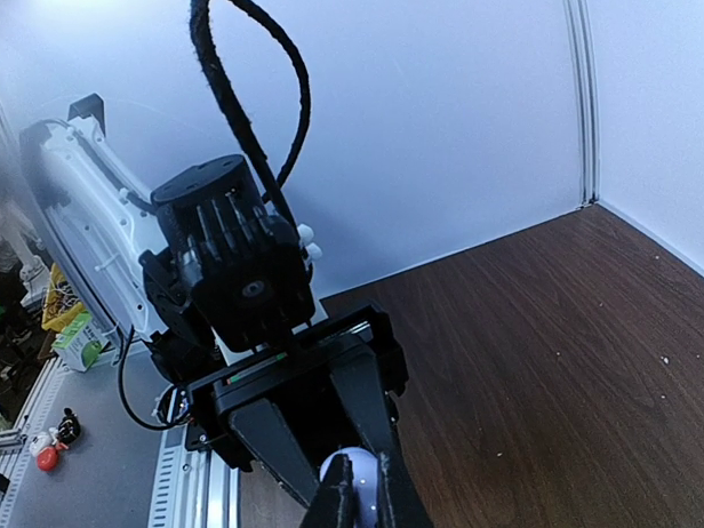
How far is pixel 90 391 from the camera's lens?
0.60 metres

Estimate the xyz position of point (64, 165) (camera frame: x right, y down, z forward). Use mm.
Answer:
(-254, -87, 270)

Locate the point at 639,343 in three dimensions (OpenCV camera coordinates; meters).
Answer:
(0.356, 0.099, 0.383)

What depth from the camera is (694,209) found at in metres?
0.43

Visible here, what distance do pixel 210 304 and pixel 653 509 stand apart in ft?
1.31

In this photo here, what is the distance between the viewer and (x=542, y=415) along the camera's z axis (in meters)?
0.36

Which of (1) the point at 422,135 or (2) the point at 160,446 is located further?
(1) the point at 422,135

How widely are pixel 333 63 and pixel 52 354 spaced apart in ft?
3.02

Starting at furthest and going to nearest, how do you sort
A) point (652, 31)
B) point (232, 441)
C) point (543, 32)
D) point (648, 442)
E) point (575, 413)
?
1. point (543, 32)
2. point (652, 31)
3. point (575, 413)
4. point (648, 442)
5. point (232, 441)

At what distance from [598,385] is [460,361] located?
0.17m

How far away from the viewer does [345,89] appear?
1.795 feet

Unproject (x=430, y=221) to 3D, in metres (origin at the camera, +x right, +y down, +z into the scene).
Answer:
(0.140, -0.076, 0.681)

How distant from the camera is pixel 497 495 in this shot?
30.7 centimetres

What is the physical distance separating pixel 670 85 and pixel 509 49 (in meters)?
0.28

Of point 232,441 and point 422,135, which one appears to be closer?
point 232,441

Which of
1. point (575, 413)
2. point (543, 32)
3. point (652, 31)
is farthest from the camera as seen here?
point (543, 32)

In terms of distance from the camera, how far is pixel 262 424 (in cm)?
13.8

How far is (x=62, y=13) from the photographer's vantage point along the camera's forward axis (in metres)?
0.39

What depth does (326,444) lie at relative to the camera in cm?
17.3

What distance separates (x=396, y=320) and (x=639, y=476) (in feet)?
1.26

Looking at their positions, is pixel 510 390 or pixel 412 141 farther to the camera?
pixel 412 141

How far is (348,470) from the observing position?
0.08m

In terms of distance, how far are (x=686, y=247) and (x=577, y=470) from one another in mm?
433
